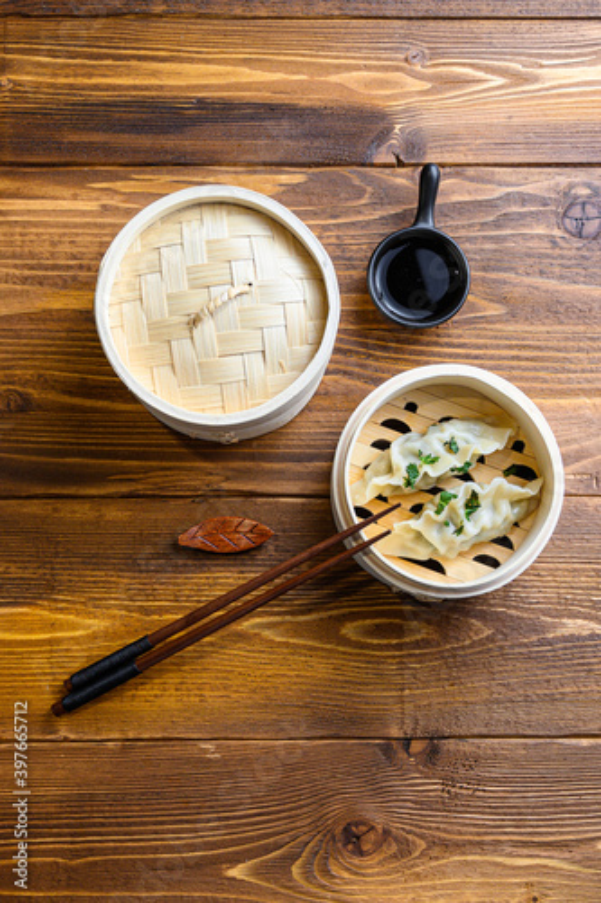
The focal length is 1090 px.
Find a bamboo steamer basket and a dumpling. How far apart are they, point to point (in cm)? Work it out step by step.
Bamboo steamer basket: at (219, 311), depth ≈ 59.8 cm
Dumpling: at (428, 457), depth ≈ 64.1 cm
Difference in the image plane ≈ 14.4 cm
Depth difference = 64.1 - 59.8 = 4.3 cm
Straight-line distance = sqrt(difference in the image plane^2 + depth difference^2) = sqrt(14.4^2 + 4.3^2) = 15.0 cm
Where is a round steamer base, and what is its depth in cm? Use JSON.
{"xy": [419, 416], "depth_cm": 66.3}
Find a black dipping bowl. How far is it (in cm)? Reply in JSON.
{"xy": [419, 268], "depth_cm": 66.9}
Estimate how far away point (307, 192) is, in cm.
68.6
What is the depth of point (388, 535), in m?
0.64
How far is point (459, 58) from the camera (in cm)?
69.7
